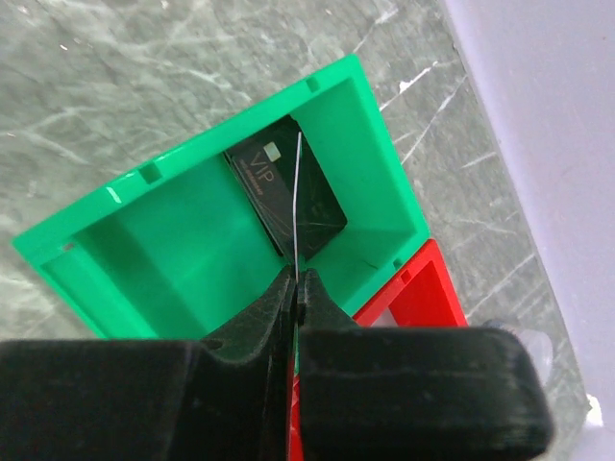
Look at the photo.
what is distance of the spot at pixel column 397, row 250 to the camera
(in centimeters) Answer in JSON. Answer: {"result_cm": 22.7}
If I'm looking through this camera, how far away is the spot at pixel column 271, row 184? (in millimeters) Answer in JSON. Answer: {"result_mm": 246}
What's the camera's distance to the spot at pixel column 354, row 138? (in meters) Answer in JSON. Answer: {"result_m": 0.223}
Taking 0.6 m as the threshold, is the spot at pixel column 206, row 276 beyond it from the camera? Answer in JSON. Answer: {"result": false}
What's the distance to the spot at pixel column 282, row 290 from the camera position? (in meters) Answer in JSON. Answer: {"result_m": 0.115}
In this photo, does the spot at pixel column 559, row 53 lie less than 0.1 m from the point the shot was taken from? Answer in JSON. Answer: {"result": false}
